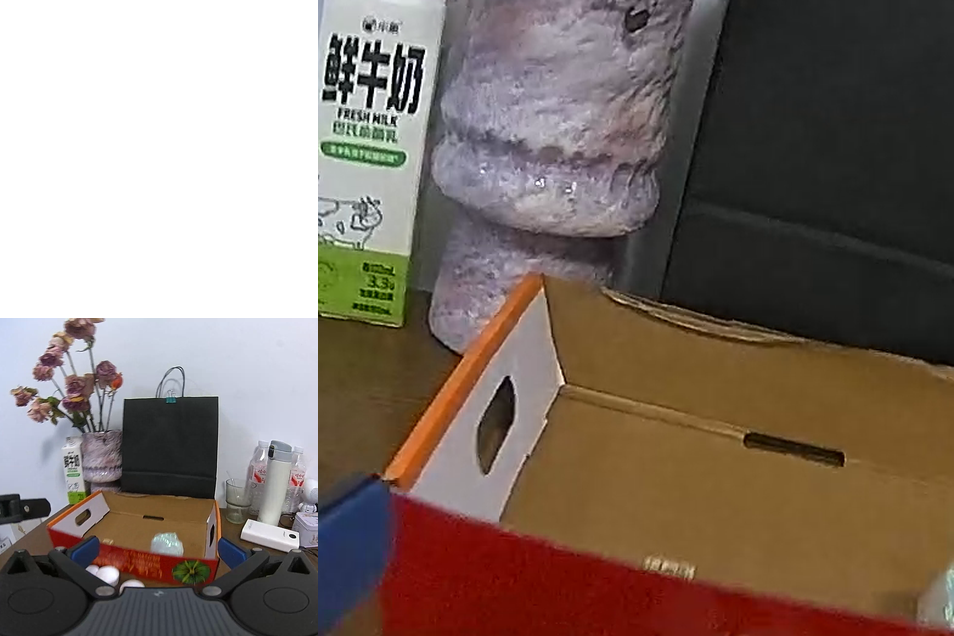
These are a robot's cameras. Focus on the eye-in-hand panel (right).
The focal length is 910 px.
1. Farther one, point (x=736, y=158) or point (x=645, y=250)?
point (x=645, y=250)
2. Say which is more distant from the camera: point (x=437, y=519) or point (x=355, y=7).
point (x=355, y=7)
3. How far away from the viewer does point (x=416, y=119) sit? Give it in cm. Digits only.
50.3
4. Report the depth value at point (x=937, y=231). Give it in cm. Digits only.
47.7
5. What's the camera's distance to point (x=723, y=491)? Give it in cm. Digits only.
45.9
6. How far do you reckon point (x=645, y=250) is from point (x=437, y=519)? Give it in cm. Digits only.
32.9
7. How far is point (x=416, y=119) away from point (x=723, y=491)? Give it in cm. Digits only.
26.8
